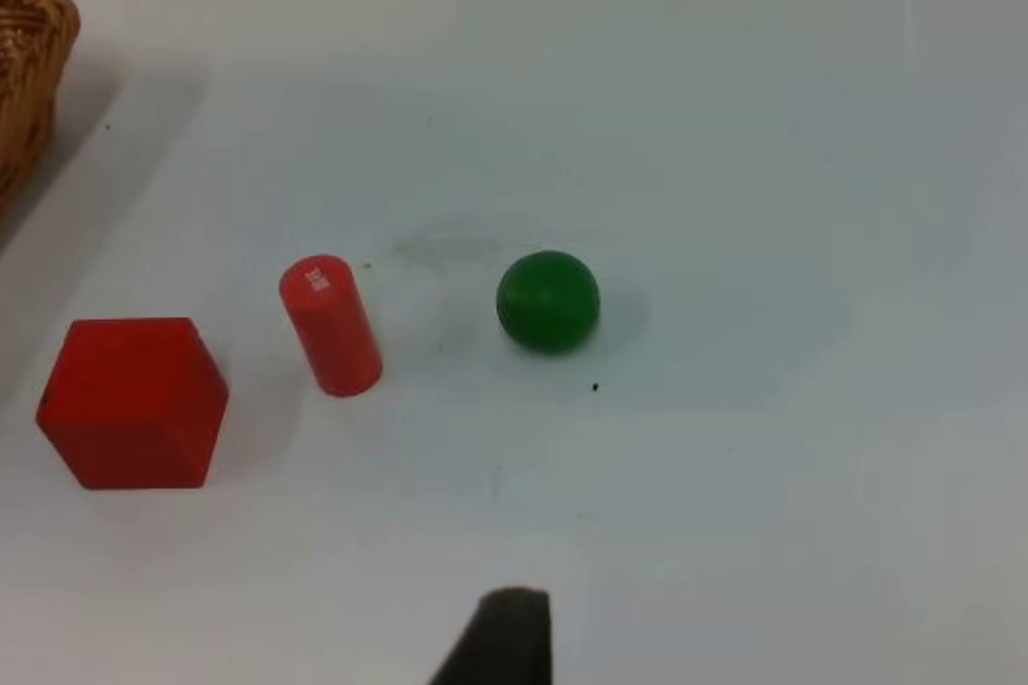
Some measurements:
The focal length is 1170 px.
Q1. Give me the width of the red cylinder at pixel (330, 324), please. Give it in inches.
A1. 1.1

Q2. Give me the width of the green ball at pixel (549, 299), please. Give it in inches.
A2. 1.7

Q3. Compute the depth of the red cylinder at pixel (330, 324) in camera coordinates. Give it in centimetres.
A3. 47.0

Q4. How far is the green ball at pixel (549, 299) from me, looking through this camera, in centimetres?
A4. 49.2

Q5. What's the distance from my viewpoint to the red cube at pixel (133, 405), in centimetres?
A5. 44.3

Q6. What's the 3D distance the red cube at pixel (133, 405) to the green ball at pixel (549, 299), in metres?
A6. 0.166

